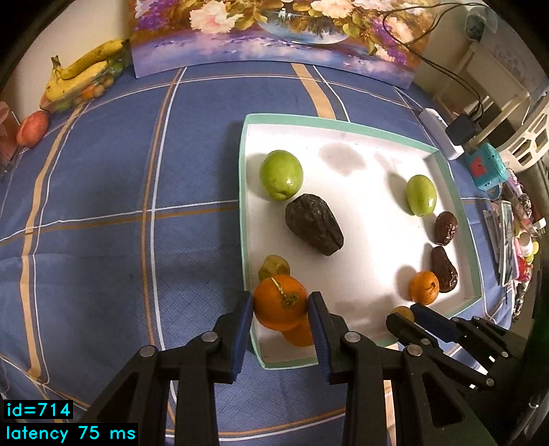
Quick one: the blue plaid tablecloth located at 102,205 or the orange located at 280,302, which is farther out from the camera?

Probably the blue plaid tablecloth.

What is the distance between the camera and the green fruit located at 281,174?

Looks like 0.166 m.

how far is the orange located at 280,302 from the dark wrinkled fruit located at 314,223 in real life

Close to 0.071 m.

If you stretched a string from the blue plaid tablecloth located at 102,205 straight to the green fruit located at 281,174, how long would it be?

I get 0.192 m.

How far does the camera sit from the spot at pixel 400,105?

That's 0.306 m.

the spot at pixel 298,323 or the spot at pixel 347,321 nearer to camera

Closer: the spot at pixel 298,323

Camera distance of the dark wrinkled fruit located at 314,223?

Close to 0.162 m.

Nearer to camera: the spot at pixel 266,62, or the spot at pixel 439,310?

The spot at pixel 439,310 is closer.

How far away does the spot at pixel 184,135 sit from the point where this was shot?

The camera is 0.202 m from the spot at pixel 184,135.

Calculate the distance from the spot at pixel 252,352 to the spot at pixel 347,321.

Approximately 0.087 m.

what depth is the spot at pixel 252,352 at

Its depth is about 0.153 m.

